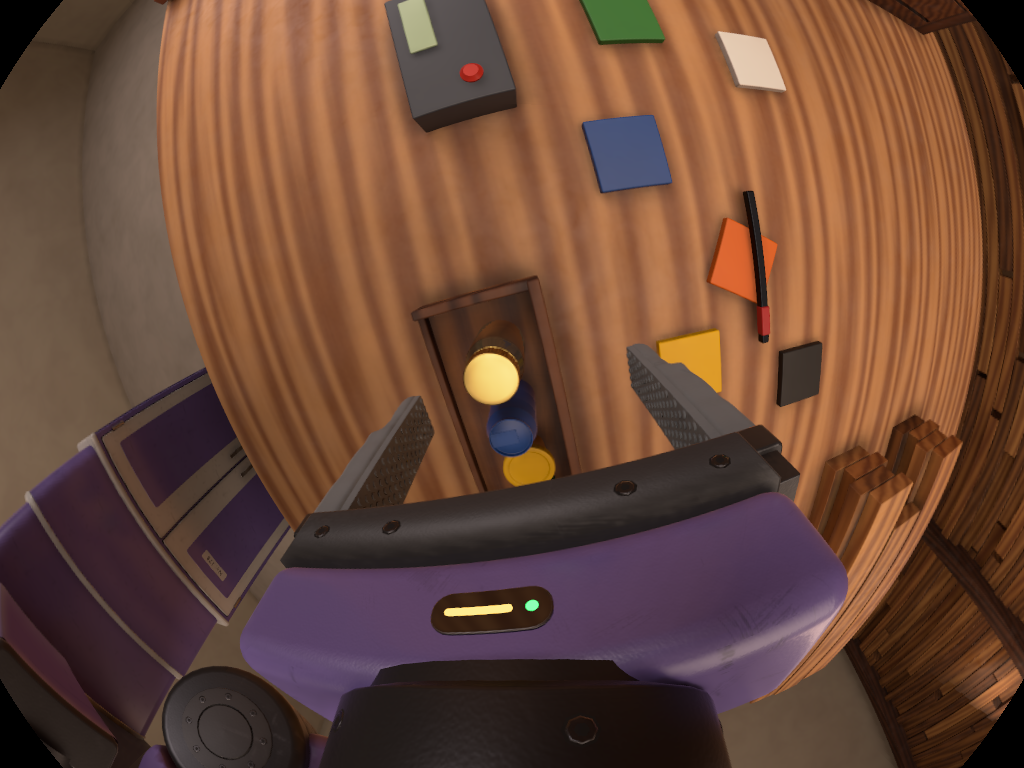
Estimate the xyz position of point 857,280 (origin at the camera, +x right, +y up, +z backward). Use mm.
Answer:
(502, 150, -327)

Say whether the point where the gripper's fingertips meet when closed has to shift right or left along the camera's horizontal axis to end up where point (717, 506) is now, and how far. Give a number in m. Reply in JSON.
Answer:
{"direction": "right", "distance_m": 0.030}

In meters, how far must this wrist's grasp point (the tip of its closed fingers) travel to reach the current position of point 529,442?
0.133

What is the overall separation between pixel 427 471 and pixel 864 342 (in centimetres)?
69.6

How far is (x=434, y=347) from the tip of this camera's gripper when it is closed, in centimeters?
20.7

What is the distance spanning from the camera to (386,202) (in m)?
0.334

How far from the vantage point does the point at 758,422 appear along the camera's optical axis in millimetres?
415

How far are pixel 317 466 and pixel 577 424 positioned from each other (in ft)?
1.242

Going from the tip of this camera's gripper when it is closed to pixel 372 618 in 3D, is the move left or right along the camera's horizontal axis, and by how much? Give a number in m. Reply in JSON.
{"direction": "left", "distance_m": 0.031}

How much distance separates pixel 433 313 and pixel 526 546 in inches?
12.04

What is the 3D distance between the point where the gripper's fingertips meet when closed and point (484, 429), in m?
0.239

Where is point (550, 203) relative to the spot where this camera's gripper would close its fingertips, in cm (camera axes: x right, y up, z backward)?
(3.2, 18.9, -14.6)

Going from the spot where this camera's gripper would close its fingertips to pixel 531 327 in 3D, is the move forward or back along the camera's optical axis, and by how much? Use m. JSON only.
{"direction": "forward", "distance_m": 0.184}

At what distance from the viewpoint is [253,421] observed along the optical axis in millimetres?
445

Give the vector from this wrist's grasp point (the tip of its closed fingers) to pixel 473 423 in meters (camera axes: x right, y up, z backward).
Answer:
(-0.052, -0.042, -0.228)

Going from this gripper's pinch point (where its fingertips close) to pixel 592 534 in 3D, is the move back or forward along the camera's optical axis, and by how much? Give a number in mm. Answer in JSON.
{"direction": "back", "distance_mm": 129}

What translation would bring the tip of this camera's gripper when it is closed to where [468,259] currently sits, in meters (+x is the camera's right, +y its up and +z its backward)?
(-0.053, 0.135, -0.171)

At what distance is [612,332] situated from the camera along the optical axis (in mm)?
380

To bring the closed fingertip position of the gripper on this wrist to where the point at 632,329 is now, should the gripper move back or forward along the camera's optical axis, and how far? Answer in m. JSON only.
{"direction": "forward", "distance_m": 0.192}

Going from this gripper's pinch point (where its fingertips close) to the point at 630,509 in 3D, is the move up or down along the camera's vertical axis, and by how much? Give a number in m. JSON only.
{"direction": "down", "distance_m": 0.019}
